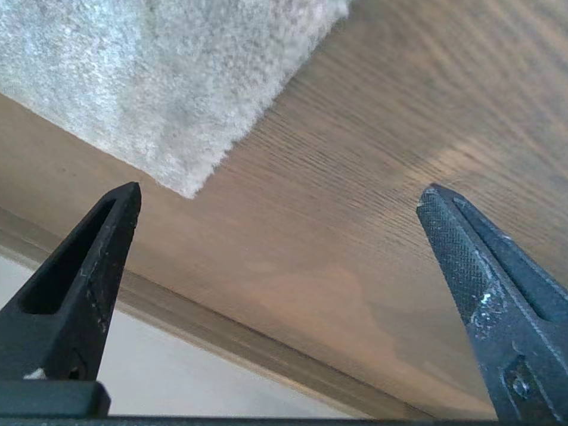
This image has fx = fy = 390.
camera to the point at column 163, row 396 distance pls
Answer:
Around 67.2 cm.
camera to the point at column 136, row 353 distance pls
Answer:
Around 67.0 cm.
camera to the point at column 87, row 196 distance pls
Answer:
Around 46.2 cm.
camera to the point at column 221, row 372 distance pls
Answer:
Around 73.7 cm.
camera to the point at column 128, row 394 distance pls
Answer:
Around 64.4 cm.
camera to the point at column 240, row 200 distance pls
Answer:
Around 35.6 cm.
